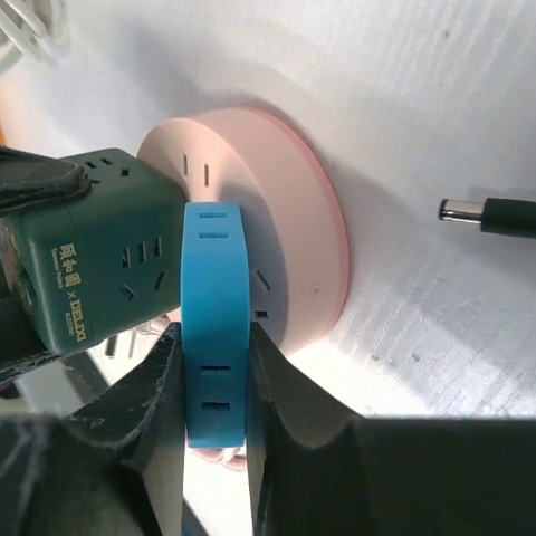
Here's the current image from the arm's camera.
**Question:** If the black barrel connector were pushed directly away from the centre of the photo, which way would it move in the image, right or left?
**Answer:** right

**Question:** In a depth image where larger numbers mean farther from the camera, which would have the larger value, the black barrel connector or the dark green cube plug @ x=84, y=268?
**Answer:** the dark green cube plug

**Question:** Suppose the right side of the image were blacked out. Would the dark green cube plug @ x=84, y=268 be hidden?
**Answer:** no

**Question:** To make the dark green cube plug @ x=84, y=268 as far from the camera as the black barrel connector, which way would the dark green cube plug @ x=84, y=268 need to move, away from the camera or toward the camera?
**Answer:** toward the camera

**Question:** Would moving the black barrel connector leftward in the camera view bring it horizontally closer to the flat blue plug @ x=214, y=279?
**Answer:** yes

